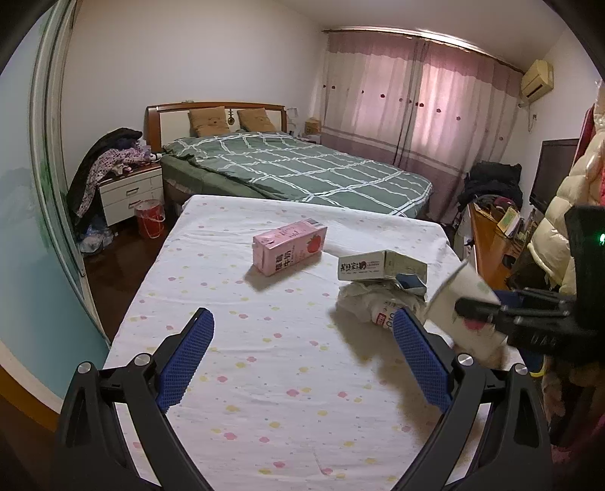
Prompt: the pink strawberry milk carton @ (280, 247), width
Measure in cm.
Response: 6 cm

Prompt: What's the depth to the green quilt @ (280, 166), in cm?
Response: 156 cm

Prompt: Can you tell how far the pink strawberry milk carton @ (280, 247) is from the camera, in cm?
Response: 32 cm

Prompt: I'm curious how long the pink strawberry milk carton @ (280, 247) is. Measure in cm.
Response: 13 cm

